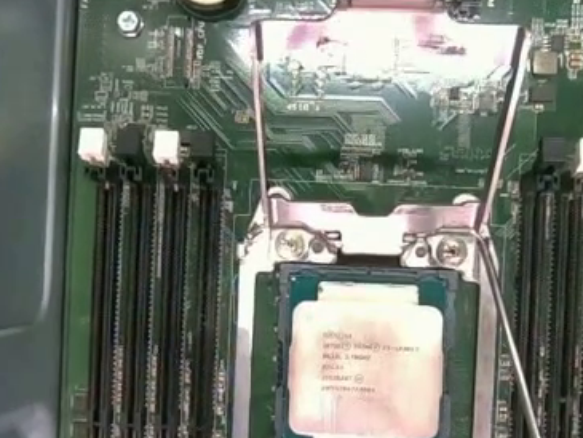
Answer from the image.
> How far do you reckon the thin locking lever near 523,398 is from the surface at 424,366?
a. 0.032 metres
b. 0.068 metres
a
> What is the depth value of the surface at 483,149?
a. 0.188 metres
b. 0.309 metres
a
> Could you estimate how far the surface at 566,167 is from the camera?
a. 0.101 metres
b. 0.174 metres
b
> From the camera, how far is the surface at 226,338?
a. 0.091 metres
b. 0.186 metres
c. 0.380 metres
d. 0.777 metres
b
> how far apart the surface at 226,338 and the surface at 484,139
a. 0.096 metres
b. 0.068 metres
a
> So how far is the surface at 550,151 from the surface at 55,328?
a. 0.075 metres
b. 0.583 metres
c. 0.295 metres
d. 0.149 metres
d
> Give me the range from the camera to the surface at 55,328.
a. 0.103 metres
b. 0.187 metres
b
